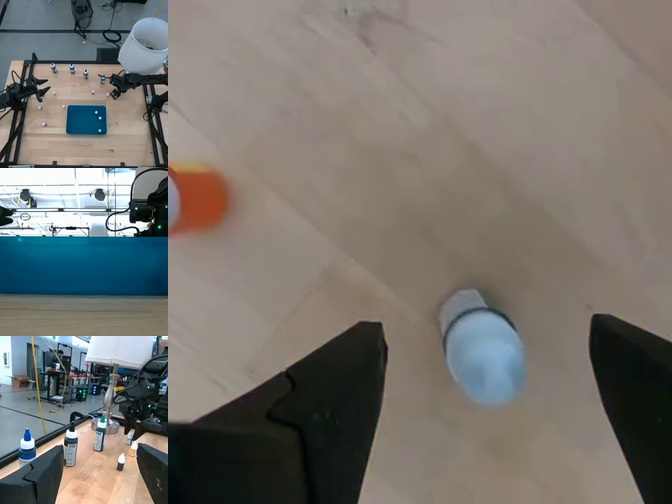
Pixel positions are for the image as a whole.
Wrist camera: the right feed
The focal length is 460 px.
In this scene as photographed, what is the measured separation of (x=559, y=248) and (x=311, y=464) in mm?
91

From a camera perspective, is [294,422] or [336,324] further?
[336,324]

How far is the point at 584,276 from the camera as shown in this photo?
0.13 meters

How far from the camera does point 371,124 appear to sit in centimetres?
12.5

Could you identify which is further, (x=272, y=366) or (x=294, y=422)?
(x=272, y=366)

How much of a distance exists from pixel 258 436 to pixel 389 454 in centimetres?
9.9

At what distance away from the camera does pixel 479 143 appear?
4.91 inches

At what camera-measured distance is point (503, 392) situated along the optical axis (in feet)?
0.29

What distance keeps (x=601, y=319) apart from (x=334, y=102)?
0.09 meters

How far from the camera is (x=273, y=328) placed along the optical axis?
0.13 m

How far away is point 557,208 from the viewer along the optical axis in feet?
0.41

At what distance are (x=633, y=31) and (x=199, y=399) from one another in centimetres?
16.2

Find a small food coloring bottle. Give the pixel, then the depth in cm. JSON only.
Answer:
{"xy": [481, 348], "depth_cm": 9.1}

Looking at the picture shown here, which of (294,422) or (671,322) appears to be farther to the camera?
(671,322)

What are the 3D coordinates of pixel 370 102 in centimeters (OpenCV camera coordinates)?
(-1.3, -4.0, 12.4)

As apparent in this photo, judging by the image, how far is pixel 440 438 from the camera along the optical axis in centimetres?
13.7

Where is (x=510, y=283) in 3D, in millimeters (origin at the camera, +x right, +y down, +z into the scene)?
(26, 9, 130)

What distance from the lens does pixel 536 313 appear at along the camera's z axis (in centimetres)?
13.1
